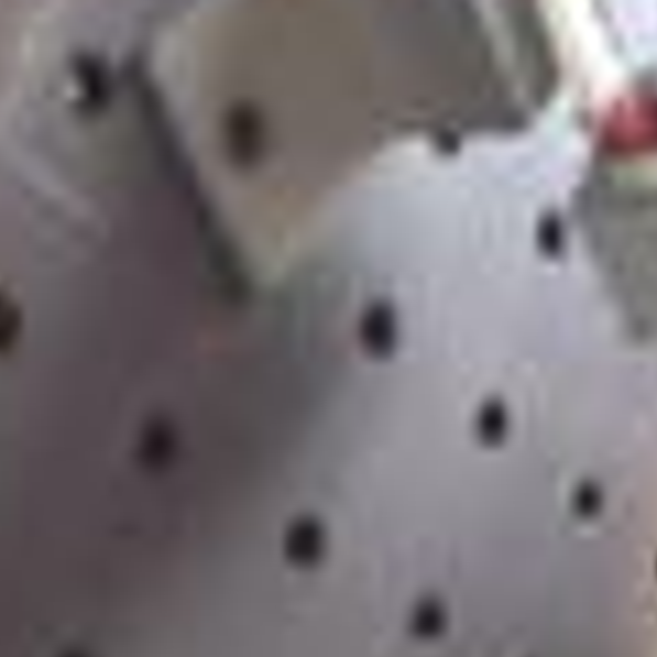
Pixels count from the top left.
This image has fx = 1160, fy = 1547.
Which is at less depth: pixel <509, 312> or pixel <333, 71>?
Comparing pixel <509, 312> with pixel <333, 71>, the nearer to the camera is pixel <333, 71>.

how far away is pixel <158, 27> from the camera in this shot
No need to be exact.
By my estimate, pixel <158, 27> is 5 inches from the camera.

What distance separates pixel <169, 454> from the camera? No need to be exact.
Pixel <169, 454> is at a depth of 6 inches.

Along the optical axis, what's the offset from pixel <27, 498> to pixel <323, 410>? No need to be exact.
The range offset of pixel <323, 410> beyond pixel <27, 498> is 1 inch.

the depth at pixel <191, 563>? No need to be exact.
Pixel <191, 563> lies at roughly 6 inches from the camera.

How far do you reckon pixel <191, 563> is from pixel <333, 71>? No need to be exact.
In the real scene, pixel <191, 563> and pixel <333, 71> are separated by 2 inches, point to point.

